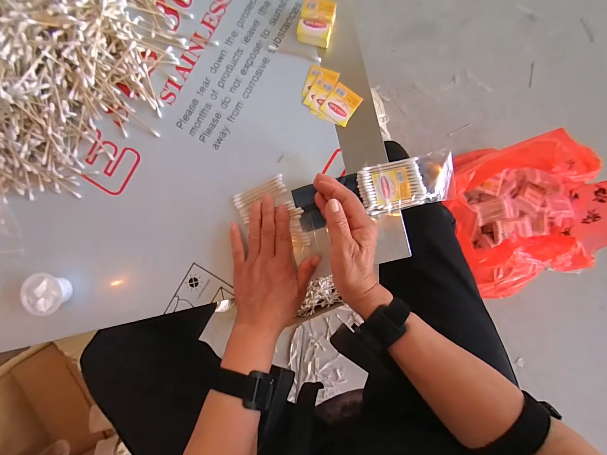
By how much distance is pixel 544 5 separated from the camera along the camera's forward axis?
0.780 meters

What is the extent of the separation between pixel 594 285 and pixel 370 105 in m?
0.876

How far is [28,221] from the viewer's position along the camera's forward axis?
0.388 meters

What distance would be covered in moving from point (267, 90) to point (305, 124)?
0.224 feet

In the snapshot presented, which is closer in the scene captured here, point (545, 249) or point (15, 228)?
point (15, 228)

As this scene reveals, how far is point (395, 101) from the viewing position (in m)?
0.820

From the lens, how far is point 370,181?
35.6 centimetres

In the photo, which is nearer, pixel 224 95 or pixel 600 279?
pixel 224 95

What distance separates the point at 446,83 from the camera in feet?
2.706

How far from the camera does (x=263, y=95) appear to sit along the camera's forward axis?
1.227 feet

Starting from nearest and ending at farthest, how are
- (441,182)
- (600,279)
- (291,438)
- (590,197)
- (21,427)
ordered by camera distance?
(291,438) < (441,182) < (590,197) < (600,279) < (21,427)

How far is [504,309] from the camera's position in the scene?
0.879 meters

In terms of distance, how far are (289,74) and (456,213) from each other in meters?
0.486

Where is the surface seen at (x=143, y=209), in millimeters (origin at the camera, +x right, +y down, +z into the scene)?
(-223, -26, 388)

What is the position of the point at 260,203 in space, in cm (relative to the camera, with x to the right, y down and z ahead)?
(-5.6, -3.1, 36.5)

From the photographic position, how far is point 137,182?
38.7 centimetres

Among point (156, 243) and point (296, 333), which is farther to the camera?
point (296, 333)

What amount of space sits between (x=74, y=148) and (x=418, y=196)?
46.5 cm

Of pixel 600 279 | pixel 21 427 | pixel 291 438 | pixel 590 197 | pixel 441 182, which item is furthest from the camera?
pixel 21 427

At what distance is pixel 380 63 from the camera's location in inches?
33.40

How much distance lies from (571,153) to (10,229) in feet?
3.002

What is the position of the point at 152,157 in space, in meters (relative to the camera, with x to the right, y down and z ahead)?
(-0.208, -0.096, 0.383)

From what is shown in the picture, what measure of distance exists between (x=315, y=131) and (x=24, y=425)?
4.100 feet
